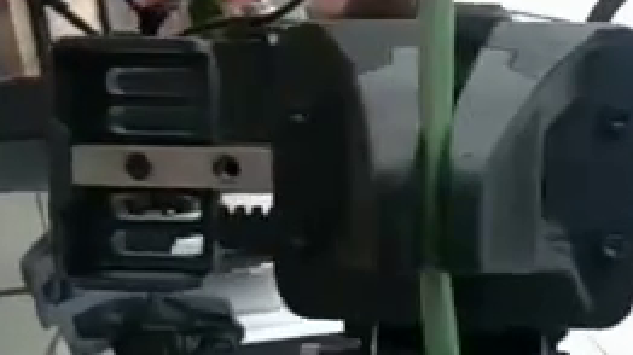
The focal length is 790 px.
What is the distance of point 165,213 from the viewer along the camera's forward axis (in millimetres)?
197

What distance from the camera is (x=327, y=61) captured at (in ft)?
0.504

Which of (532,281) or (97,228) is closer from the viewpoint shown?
(532,281)

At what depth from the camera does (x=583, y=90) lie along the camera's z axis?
149 mm

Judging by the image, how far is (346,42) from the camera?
0.148m

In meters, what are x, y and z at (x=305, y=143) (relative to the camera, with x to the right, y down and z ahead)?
(-0.002, -0.007, 0.161)

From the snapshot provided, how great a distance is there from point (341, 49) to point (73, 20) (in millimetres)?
1793

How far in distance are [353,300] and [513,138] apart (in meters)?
0.057

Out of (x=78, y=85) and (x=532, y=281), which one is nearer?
(x=532, y=281)

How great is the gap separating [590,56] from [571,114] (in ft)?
0.038

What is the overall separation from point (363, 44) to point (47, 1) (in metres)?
1.666

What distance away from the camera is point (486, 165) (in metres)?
0.102

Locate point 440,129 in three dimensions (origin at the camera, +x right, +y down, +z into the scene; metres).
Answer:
(0.017, -0.007, 0.109)

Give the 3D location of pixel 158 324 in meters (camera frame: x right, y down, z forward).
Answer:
(-0.589, 0.562, 3.023)

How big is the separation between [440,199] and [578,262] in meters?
0.064

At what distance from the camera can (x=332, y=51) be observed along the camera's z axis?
15.0cm

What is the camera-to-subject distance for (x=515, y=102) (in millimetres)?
120

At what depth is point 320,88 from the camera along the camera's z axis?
0.158 meters

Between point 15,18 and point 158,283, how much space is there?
4.828ft

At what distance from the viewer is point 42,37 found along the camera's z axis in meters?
1.668
